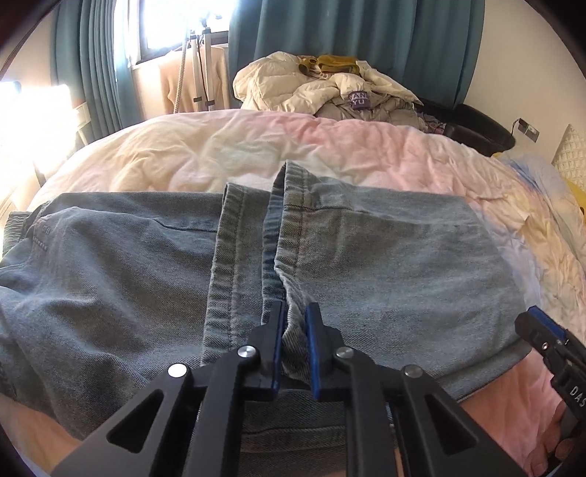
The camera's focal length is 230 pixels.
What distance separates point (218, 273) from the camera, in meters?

The camera is 0.157 meters from point (218, 273).

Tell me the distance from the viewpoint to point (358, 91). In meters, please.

It's roughly 0.752 meters from the lens.

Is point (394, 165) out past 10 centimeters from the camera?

yes

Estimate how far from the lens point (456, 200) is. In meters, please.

Maybe 0.234 meters.

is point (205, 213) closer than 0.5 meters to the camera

yes

